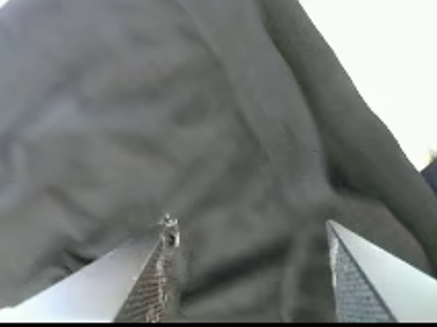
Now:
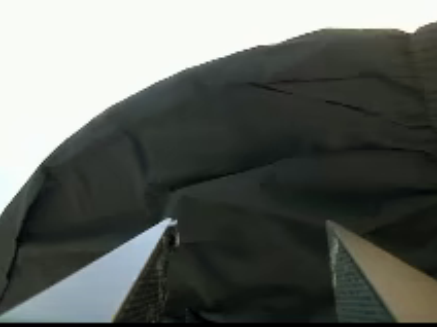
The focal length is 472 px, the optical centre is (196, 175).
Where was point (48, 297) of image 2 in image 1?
on the gripper
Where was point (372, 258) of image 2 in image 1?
on the gripper
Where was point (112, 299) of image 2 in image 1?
on the gripper
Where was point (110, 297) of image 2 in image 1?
on the gripper
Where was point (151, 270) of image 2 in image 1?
on the gripper
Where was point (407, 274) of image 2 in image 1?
on the gripper
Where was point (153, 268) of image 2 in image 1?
on the gripper
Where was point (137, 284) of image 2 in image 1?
on the gripper
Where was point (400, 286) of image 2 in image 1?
on the gripper
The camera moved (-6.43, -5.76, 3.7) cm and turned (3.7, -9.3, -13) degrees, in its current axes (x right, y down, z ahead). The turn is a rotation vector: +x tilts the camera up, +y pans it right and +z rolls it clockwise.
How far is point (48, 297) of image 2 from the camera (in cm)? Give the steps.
In image 1: it moves with the camera, so can't triangulate
Depth by eye ≈ 11.0 cm
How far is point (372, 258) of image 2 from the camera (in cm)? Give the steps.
In image 1: it moves with the camera, so can't triangulate
Depth by eye ≈ 12.9 cm
